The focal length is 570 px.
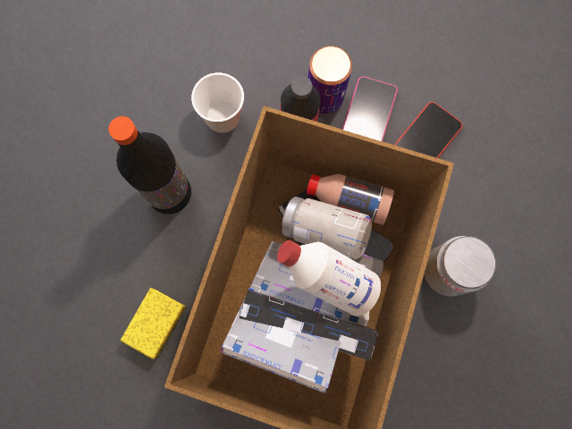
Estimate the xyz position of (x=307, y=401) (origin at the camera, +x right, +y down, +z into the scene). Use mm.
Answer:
(33, 291, 886)

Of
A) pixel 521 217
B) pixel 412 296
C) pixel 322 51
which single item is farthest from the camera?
pixel 521 217

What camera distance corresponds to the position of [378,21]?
3.379 feet

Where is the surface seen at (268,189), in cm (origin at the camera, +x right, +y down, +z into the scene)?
(-2.9, -4.3, 95.8)

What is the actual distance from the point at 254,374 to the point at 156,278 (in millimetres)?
221

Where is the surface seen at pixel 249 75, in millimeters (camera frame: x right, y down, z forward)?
(-64, -246, 1005)

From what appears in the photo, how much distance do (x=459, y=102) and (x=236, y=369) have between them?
590 millimetres

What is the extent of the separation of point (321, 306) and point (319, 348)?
2.69 inches

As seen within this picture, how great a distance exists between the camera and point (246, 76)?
3.295 feet

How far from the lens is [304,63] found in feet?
3.317

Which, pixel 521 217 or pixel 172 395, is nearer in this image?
pixel 172 395

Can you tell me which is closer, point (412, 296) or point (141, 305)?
point (412, 296)

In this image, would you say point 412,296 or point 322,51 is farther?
point 322,51

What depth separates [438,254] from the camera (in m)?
0.854

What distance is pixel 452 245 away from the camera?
0.837 m

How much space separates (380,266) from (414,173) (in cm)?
14.1

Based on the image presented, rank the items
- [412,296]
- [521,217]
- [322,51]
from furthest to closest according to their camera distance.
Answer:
[521,217], [322,51], [412,296]

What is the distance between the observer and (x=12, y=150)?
969mm

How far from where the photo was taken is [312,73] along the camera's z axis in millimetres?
878

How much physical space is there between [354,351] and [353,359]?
16.2 centimetres

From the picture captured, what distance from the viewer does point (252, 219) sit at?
94.6 centimetres

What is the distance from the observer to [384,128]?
0.978 meters

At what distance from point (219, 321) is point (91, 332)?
0.680 ft
